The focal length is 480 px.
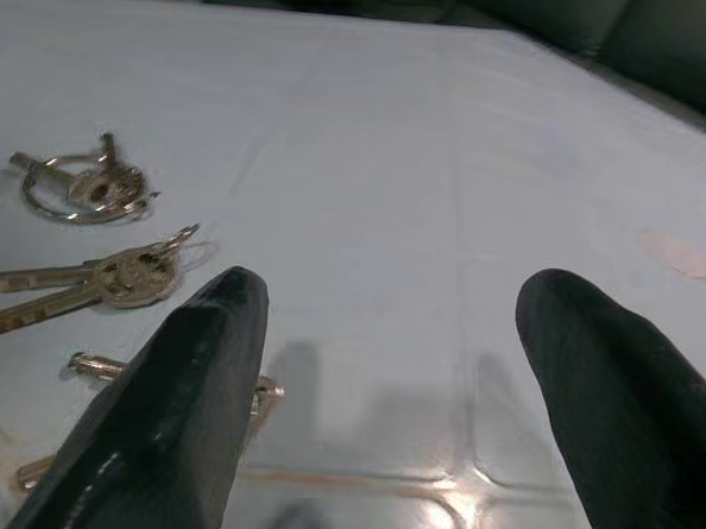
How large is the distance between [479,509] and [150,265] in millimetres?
126

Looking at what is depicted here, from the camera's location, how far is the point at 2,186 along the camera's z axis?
173mm

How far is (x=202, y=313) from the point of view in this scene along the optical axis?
0.248ft

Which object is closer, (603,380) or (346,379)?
(603,380)

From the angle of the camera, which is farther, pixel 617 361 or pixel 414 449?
pixel 414 449

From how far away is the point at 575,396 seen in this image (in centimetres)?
7.9

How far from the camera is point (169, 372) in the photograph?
0.207 feet

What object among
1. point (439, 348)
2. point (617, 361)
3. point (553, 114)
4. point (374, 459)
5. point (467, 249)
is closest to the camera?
point (617, 361)

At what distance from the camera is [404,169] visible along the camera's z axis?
268 millimetres

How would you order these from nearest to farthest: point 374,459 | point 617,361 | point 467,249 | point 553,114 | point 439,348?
point 617,361 → point 374,459 → point 439,348 → point 467,249 → point 553,114

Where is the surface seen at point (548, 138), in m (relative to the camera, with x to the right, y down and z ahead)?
(0.157, -0.101, 0.382)

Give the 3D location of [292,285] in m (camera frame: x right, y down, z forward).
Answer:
(-0.022, 0.008, 0.176)

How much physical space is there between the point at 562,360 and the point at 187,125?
212 millimetres

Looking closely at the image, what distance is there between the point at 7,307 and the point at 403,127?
9.42 inches

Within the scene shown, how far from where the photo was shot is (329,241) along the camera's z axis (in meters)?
0.201

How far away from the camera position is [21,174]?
17.9 centimetres

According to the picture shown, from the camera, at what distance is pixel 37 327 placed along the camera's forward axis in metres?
0.138

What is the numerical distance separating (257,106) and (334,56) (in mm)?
135

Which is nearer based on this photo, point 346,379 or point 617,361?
point 617,361

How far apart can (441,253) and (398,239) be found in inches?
0.81

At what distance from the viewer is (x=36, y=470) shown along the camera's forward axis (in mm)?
114

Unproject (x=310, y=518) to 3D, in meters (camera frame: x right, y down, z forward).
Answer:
(-0.010, 0.063, 0.118)

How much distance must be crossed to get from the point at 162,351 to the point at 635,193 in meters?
0.366
